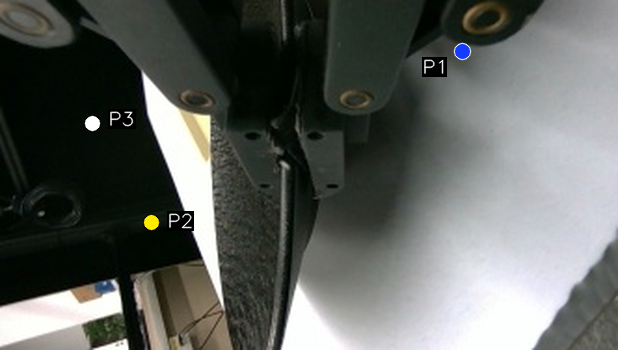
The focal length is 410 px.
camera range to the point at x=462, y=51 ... 0.11 meters.
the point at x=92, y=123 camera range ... 1.25 meters.
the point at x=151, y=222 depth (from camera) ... 1.33 meters.
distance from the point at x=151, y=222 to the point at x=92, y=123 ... 0.35 meters.
